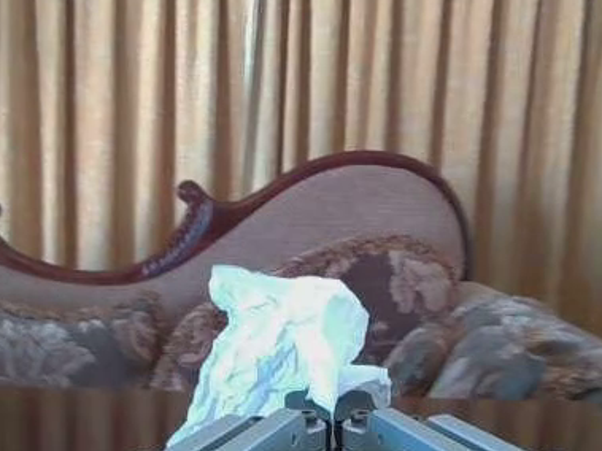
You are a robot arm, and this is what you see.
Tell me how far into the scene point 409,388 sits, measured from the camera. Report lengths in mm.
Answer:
roughly 1150 mm
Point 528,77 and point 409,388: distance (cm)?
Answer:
roughly 159.6 cm
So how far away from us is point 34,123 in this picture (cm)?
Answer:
roughly 221.3 cm
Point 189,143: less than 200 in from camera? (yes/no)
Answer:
yes
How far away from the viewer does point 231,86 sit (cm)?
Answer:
roughly 223.4 cm
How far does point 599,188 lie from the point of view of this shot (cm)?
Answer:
roughly 239.8 cm
